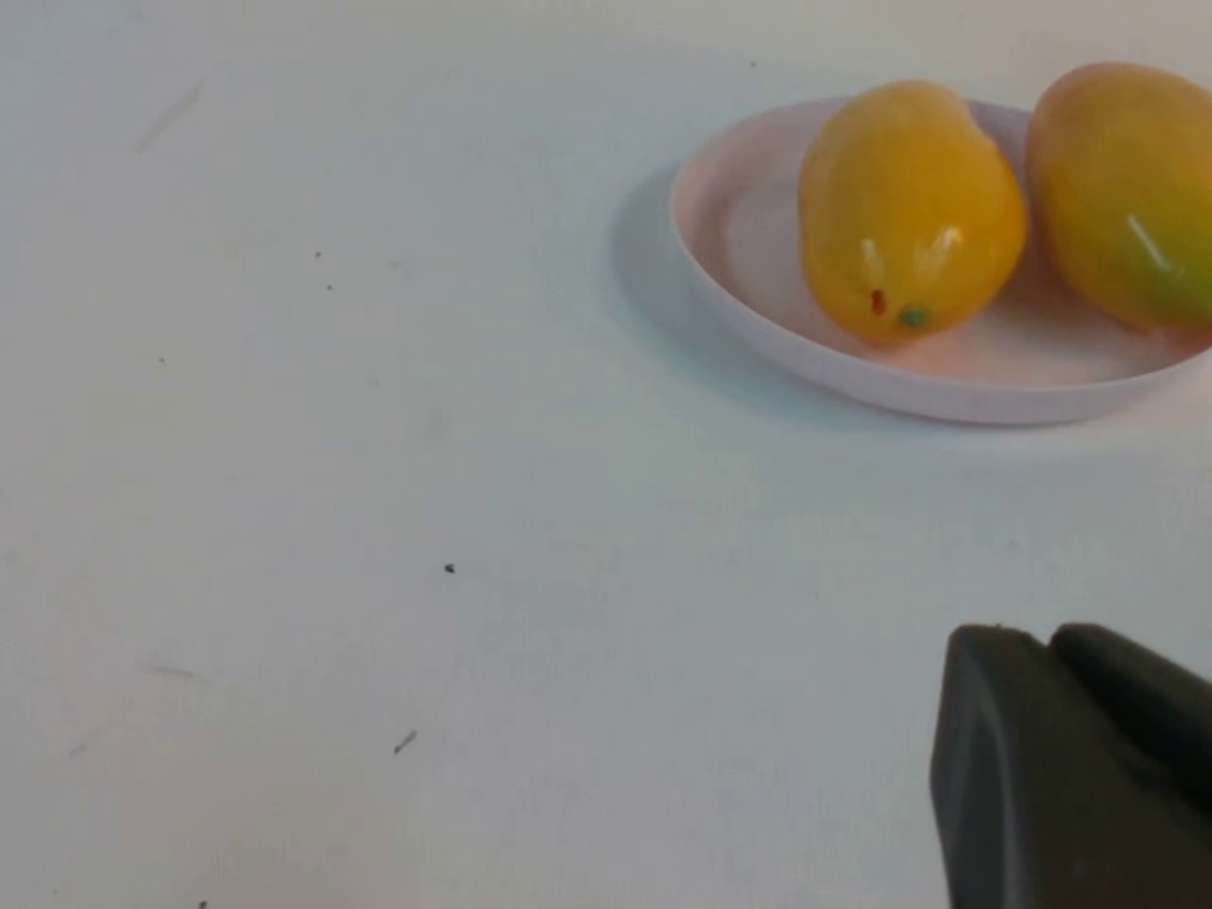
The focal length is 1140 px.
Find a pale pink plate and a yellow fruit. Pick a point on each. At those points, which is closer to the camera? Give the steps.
Pale pink plate: at (1042, 358), depth ≈ 34.8 cm
Yellow fruit: at (911, 197), depth ≈ 31.5 cm
Comparison: 31.5 < 34.8
Closer to the camera: yellow fruit
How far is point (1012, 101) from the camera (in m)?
0.491
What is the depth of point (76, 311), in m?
0.362
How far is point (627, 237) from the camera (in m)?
0.402
